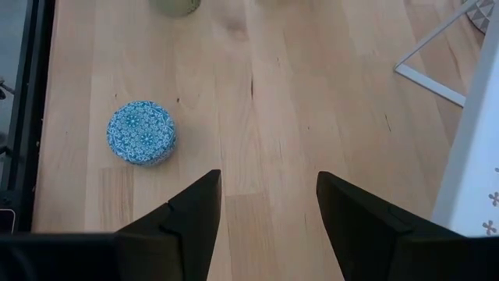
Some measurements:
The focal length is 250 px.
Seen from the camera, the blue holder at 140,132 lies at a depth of 0.237 metres.
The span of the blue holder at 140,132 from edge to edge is 0.063 metres.
